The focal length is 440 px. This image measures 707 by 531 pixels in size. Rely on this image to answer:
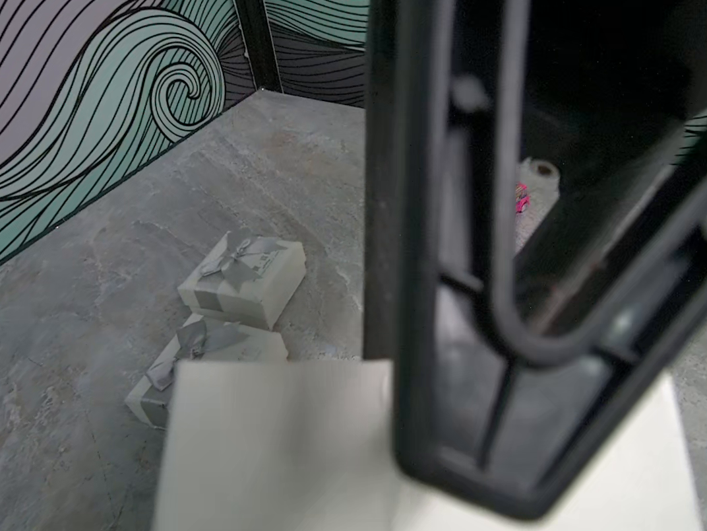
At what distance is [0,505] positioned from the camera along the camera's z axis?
316 millimetres

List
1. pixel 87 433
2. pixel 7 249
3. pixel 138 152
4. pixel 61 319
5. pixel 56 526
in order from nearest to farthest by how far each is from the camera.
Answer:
pixel 56 526
pixel 87 433
pixel 61 319
pixel 7 249
pixel 138 152

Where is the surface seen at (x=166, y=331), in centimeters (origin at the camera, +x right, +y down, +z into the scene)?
(-15.3, 5.3, 40.3)

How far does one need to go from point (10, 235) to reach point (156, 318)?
240 millimetres

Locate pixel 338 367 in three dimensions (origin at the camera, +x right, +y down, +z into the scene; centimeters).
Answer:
(-0.2, 1.4, 6.7)

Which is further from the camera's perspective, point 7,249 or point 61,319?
point 7,249

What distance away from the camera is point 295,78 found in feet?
2.459

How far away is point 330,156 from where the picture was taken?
586mm

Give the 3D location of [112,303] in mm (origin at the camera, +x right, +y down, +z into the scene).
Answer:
(-211, 33, 438)

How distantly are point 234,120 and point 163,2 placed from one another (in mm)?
151

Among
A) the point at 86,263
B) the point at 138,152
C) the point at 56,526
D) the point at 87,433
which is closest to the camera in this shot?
the point at 56,526

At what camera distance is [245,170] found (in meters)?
0.582

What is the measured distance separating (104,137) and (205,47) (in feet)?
0.630

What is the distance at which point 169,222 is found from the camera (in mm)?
519

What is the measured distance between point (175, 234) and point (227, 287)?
16.1 centimetres

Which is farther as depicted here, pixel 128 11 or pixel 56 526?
pixel 128 11

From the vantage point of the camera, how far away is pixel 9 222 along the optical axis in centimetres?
53.8

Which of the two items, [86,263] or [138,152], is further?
[138,152]

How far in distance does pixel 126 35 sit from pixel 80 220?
222 mm

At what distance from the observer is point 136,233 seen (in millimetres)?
510

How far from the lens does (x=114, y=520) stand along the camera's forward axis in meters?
0.296

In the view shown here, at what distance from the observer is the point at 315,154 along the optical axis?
0.598 meters

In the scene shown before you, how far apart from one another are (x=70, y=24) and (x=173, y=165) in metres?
0.161
